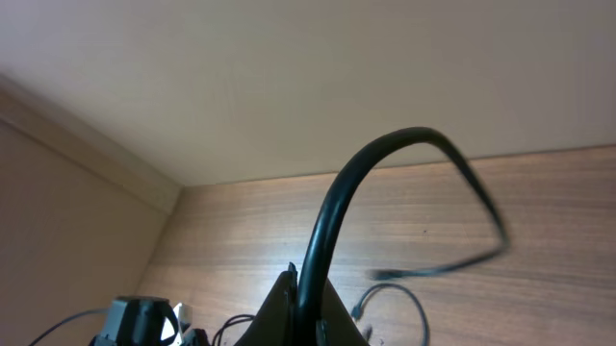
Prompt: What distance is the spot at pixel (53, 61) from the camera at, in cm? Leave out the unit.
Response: 66

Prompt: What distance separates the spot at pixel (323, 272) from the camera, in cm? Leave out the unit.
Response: 8

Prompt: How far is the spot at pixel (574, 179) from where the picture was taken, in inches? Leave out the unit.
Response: 21

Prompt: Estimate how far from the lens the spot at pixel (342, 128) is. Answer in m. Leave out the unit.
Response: 0.65

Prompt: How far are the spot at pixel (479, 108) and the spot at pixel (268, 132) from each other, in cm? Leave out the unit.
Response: 43

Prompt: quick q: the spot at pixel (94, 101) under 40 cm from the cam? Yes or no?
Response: No.

